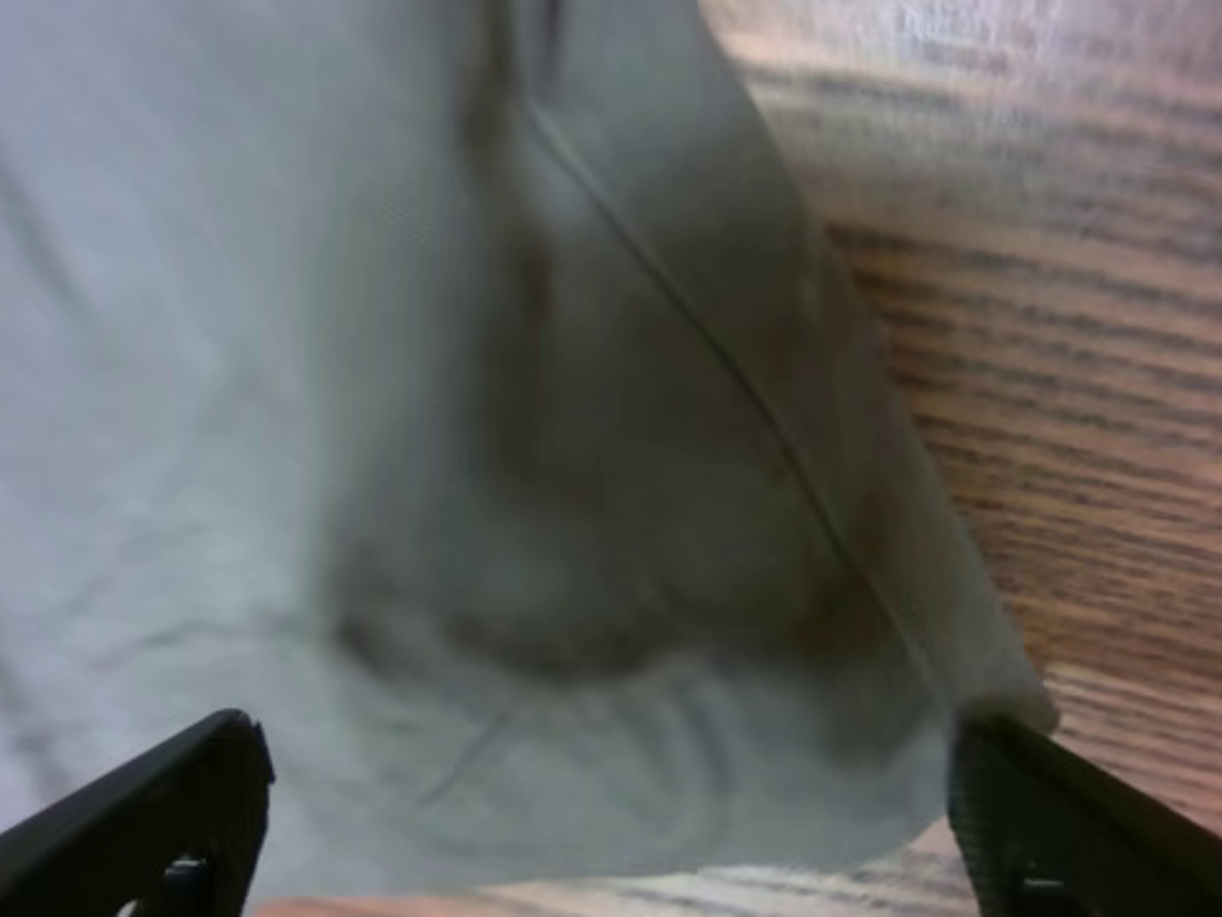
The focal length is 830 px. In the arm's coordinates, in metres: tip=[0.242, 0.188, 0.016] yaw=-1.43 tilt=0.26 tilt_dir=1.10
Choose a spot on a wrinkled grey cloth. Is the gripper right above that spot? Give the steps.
Wrinkled grey cloth: at (352, 421)
Spot straight below the gripper: (649, 639)
Error right in the image ≈ -0.046 m
Error up in the image ≈ 0.030 m
Image right, in the arm's axes = (cos(yaw), sin(yaw)) = (cos(-1.43), sin(-1.43)) = (0.140, -0.990)
Image up, in the arm's axes = (-sin(yaw), cos(yaw)) = (0.990, 0.140)
Move = error right × image right + error up × image up = -0.046 × (0.140, -0.990) + 0.030 × (0.990, 0.140) = (0.023, 0.050) m
Target = tip + move = (0.242, 0.188) + (0.023, 0.050) = (0.265, 0.238) m
Length of the move = √(0.023² + 0.050²) = 0.055 m
Lined up (within 0.02 m)? 0.055 ≥ 0.02, so no
